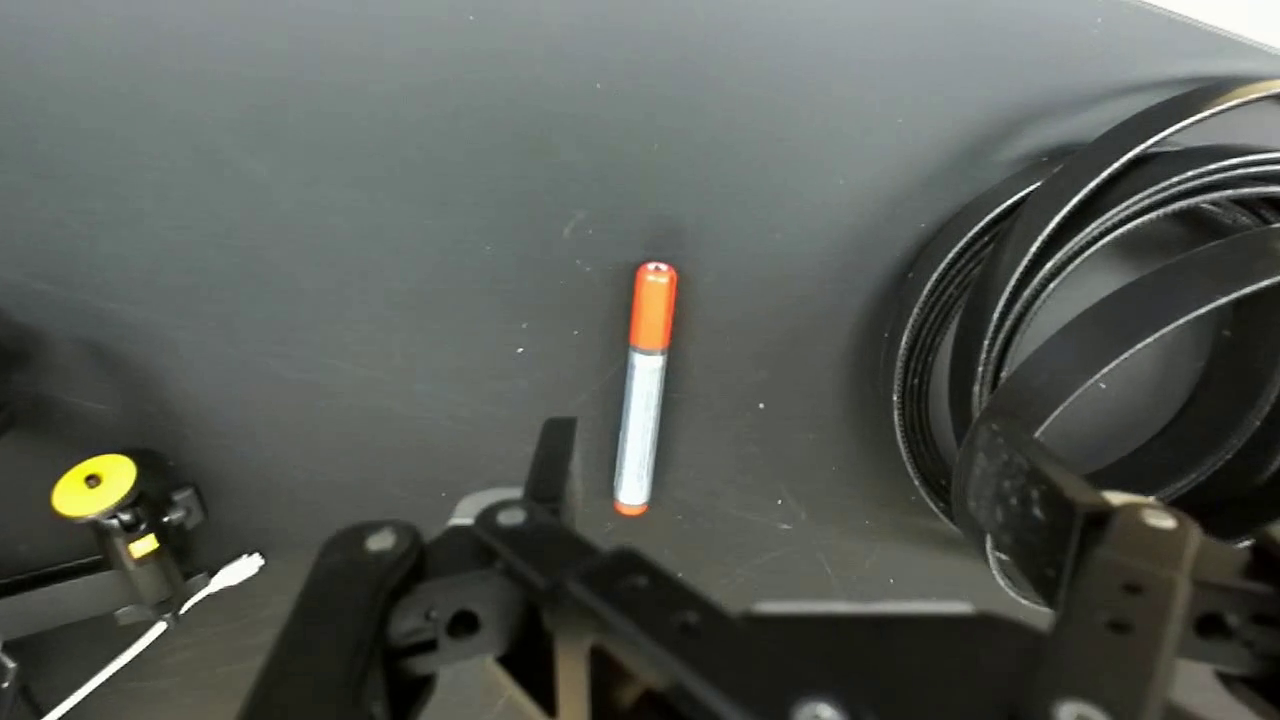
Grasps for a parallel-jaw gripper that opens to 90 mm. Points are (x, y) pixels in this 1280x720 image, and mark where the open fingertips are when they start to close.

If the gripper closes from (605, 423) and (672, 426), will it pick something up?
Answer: Yes

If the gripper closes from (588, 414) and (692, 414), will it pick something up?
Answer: Yes

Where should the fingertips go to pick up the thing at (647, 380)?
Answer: [[603, 388], [683, 395]]

